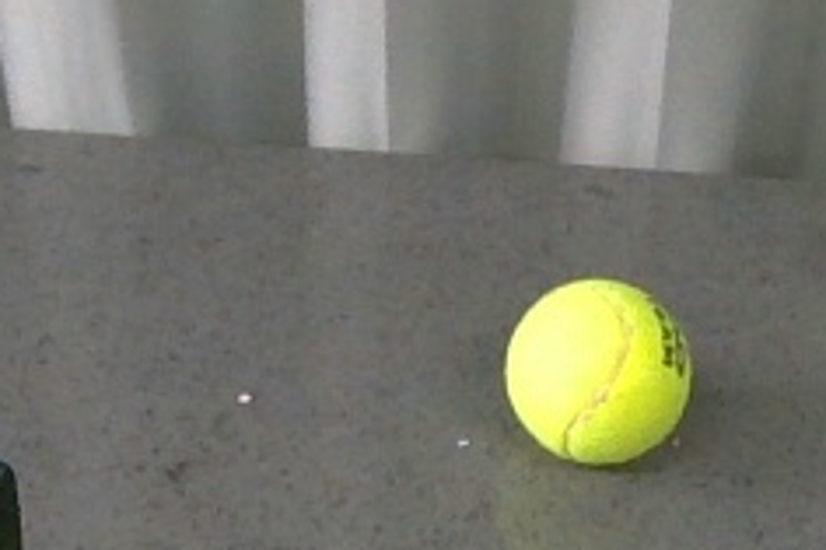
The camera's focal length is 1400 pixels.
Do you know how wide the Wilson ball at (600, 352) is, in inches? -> 2.6 inches
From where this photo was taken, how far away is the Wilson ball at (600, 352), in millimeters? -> 488 millimeters
